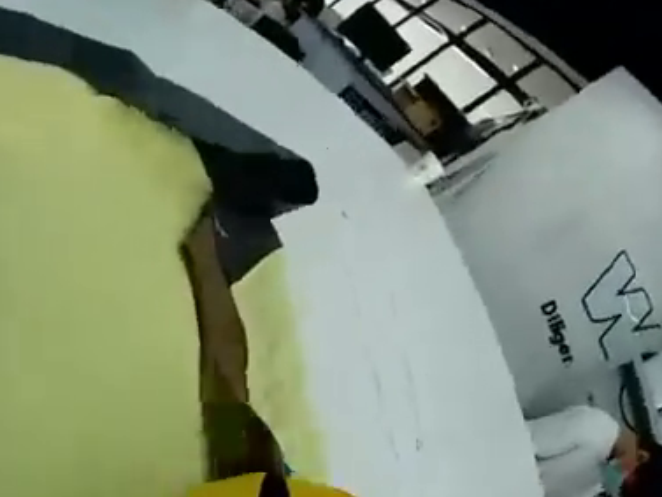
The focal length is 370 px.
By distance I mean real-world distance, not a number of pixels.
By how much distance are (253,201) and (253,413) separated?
0.129 m

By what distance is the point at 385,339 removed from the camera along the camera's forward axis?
31.2 centimetres

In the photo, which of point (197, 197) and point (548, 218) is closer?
point (197, 197)

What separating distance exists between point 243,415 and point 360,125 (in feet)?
2.463

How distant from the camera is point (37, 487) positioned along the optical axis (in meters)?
0.068

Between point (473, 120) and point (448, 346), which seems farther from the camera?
point (473, 120)

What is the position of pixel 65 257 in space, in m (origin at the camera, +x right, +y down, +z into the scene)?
(-0.104, 0.000, 0.121)

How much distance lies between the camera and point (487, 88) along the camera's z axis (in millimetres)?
3484

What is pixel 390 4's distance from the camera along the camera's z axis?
15.392 feet

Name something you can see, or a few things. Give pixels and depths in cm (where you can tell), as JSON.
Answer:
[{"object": "brownish strip", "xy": [215, 334], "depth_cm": 16.1}, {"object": "black panel", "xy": [206, 132]}]

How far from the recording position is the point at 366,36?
2.590 metres

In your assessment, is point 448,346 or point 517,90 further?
point 517,90

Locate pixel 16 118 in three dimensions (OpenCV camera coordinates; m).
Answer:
(-0.144, -0.072, 0.124)

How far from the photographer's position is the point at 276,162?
22.1 cm

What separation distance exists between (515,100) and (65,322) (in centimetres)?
405.6

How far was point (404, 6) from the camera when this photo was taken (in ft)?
14.828

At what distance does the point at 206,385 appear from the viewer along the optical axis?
143mm

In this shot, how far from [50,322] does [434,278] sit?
1.723ft
